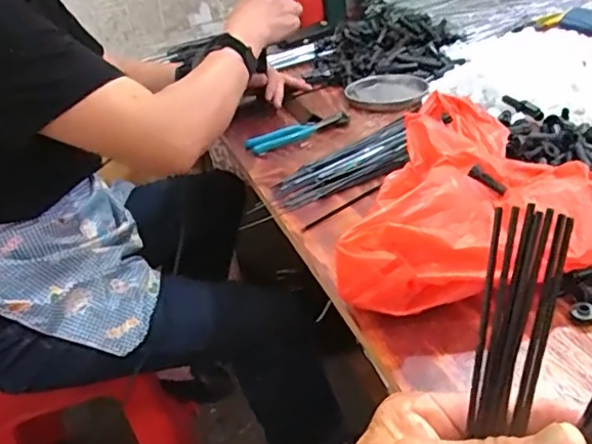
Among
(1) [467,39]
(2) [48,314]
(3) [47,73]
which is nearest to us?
(3) [47,73]

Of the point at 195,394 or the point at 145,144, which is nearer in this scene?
the point at 145,144

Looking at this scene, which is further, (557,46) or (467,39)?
(467,39)

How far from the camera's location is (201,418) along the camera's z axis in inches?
50.19

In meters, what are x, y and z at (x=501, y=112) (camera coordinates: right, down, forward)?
(0.284, -0.152, 0.791)

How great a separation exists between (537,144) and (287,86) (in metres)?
0.465

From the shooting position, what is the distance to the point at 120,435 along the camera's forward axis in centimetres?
129.4

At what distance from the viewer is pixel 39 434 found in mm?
1249

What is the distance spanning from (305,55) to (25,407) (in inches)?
31.67

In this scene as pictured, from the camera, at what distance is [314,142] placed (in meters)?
0.816

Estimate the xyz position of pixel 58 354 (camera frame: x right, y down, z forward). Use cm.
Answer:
(-33.3, 18.6, 80.2)

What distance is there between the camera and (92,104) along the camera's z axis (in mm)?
613

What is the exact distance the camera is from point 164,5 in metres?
1.358

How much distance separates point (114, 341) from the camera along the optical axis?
0.803 m

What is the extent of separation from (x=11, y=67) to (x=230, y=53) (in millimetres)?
246

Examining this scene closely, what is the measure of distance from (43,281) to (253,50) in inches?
16.66

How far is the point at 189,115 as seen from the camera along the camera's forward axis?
652 millimetres

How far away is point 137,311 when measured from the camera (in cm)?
81.5

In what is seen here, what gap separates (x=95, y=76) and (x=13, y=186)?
19.5cm

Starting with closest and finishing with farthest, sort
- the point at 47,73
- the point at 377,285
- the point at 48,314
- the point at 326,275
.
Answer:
1. the point at 377,285
2. the point at 326,275
3. the point at 47,73
4. the point at 48,314

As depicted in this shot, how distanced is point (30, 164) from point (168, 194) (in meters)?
0.414

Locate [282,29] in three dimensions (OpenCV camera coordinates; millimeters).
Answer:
(-19, -266, 788)

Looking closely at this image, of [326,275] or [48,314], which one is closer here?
[326,275]
